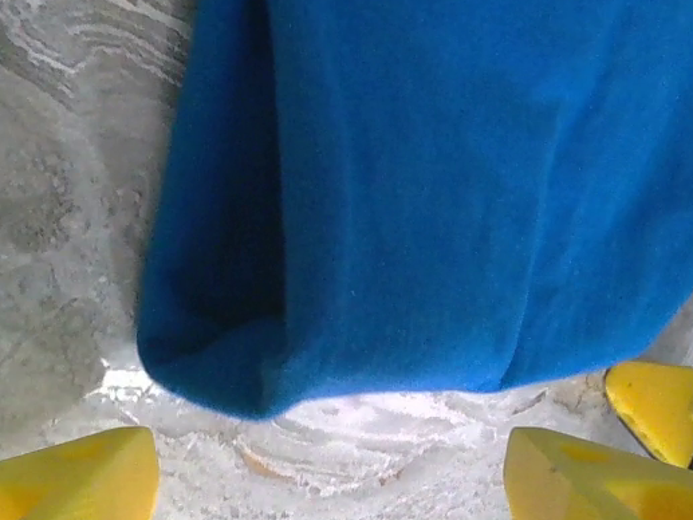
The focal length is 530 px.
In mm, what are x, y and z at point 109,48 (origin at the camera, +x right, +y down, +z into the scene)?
(-37, -33, 79)

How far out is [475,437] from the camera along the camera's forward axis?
8.14 inches

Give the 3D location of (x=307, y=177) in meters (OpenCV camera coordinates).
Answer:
(-0.007, -0.015, 0.093)

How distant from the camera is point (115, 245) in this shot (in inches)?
3.56

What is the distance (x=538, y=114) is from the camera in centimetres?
13.1

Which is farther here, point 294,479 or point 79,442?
point 294,479

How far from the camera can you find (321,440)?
0.147 meters

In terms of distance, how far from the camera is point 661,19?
0.507ft

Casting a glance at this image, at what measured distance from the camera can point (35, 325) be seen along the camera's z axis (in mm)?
86

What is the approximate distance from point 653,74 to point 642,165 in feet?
0.094

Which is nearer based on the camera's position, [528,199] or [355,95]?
[355,95]

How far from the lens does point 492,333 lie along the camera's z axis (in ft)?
0.451

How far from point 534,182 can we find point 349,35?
2.63 inches

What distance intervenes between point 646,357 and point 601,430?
5.0 centimetres

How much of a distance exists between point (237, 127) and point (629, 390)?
260mm

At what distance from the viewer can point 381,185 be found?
4.20 inches

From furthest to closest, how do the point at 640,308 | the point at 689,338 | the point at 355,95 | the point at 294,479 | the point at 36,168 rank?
1. the point at 689,338
2. the point at 640,308
3. the point at 294,479
4. the point at 355,95
5. the point at 36,168

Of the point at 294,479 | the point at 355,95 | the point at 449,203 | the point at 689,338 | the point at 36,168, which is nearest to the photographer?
the point at 36,168

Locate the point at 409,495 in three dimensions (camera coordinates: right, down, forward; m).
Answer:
(0.023, 0.085, 0.191)

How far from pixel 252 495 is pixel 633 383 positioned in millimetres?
218

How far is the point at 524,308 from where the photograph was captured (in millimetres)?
148

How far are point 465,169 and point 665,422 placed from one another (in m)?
0.220

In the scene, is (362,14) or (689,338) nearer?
(362,14)
